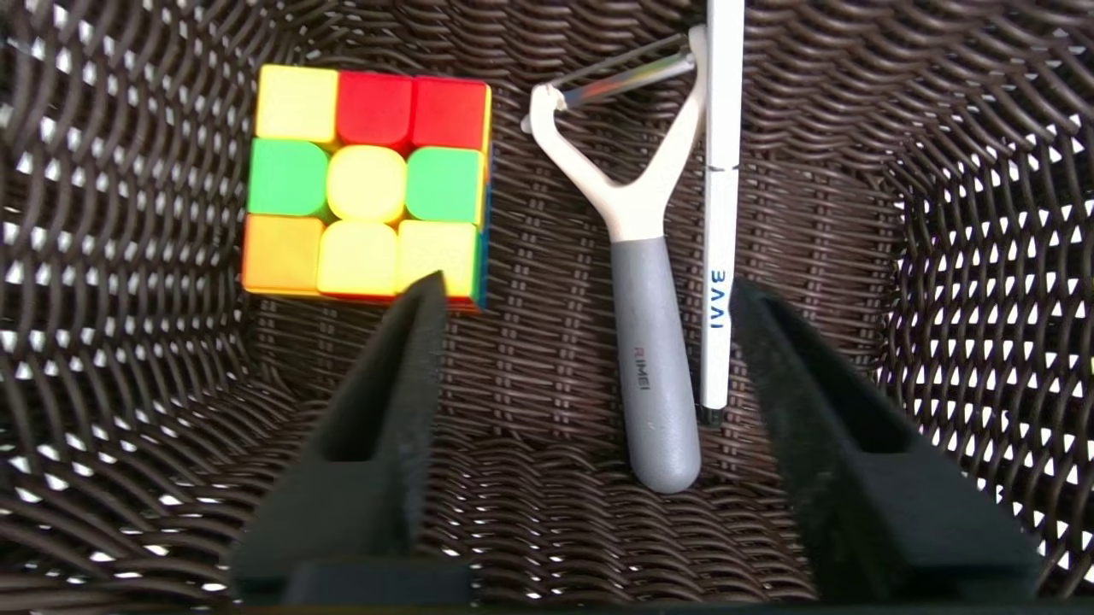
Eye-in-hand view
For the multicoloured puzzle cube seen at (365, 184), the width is 5.8 cm.
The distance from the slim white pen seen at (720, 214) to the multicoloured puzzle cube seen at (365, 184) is 10.2 cm.
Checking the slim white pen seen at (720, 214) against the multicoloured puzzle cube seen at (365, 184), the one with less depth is the multicoloured puzzle cube.
